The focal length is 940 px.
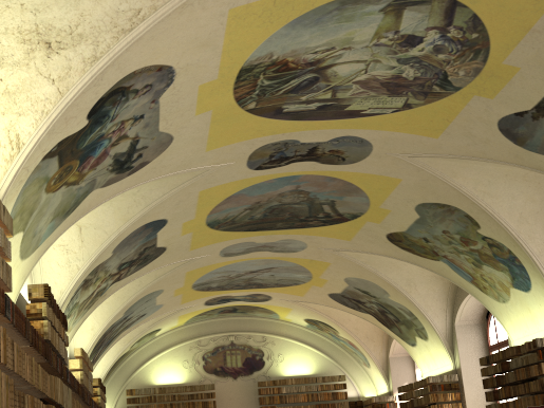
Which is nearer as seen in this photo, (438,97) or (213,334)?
(438,97)

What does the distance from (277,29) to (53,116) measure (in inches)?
133

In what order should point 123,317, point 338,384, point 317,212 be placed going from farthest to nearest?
point 338,384 → point 123,317 → point 317,212

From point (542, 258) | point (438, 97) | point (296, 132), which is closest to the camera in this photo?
point (438, 97)

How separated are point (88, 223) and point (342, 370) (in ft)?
68.0

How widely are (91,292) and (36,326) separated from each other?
6231 millimetres

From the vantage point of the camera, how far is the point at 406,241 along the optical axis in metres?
23.6

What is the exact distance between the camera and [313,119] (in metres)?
16.7

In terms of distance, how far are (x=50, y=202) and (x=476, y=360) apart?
17382 millimetres

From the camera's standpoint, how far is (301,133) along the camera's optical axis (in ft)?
56.7

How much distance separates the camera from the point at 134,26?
10954 millimetres

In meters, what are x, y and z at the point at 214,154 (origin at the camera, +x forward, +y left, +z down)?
(17.18, 1.05, -0.90)

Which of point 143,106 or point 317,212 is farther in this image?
point 317,212

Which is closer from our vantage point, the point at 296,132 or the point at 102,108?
the point at 102,108

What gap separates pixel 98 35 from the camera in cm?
1090

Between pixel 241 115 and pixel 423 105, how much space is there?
10.1ft

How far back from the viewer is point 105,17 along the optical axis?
10727 millimetres

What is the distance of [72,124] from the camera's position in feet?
39.3

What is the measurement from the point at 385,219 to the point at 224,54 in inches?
407

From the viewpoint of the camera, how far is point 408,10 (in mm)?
12951

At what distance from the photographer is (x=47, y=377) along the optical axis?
14089 millimetres

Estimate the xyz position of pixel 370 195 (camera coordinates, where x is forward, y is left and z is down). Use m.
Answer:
(21.03, -2.15, -0.19)

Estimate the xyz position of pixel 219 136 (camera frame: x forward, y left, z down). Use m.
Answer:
(16.29, 0.92, -1.16)
